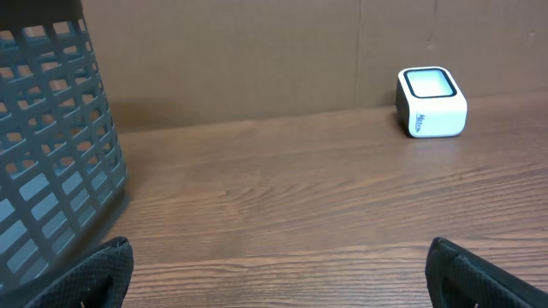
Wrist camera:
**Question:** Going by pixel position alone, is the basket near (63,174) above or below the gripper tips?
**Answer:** above

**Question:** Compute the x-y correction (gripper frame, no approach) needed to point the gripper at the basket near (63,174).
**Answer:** left 209 mm, down 64 mm

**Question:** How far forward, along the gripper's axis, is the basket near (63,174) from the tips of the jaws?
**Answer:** 164 mm

